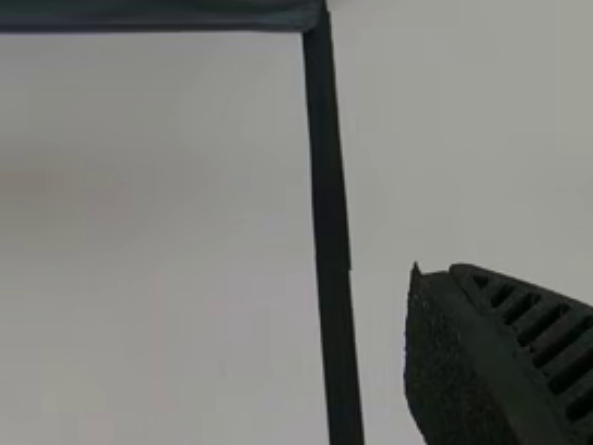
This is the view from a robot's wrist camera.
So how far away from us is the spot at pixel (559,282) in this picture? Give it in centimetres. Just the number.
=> 49.7
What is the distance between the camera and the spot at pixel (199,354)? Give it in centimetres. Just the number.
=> 44.3
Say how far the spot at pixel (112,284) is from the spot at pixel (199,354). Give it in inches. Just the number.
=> 2.4
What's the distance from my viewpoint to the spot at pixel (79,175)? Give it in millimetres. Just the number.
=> 477
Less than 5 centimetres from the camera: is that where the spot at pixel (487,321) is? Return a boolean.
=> False
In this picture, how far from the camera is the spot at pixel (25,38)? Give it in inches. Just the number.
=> 20.1
